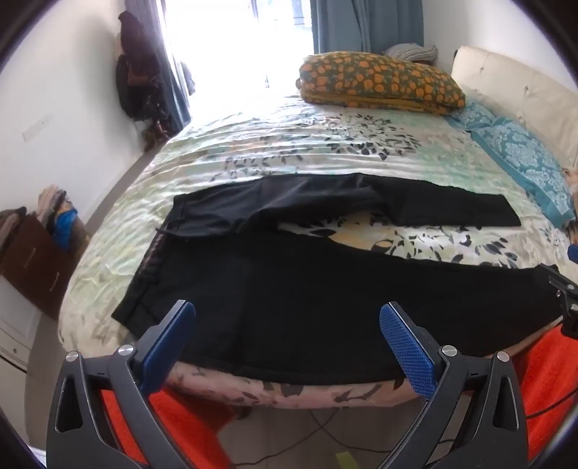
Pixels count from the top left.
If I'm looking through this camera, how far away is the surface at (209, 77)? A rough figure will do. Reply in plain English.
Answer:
About 2.43 meters.
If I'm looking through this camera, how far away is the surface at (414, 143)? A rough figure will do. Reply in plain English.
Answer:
About 0.66 meters.
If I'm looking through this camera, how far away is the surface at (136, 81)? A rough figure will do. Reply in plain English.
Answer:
About 1.41 meters.
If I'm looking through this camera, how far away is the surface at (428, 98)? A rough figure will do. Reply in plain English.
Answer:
About 0.81 meters.
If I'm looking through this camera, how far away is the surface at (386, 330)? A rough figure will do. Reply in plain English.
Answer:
About 0.10 meters.
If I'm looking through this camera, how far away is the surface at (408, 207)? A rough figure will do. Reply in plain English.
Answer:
About 0.41 meters.
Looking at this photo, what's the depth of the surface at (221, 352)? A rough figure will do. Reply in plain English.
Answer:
I'd estimate 0.24 meters.
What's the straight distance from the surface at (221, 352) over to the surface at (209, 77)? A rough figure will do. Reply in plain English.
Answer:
Around 3.44 meters, point to point.
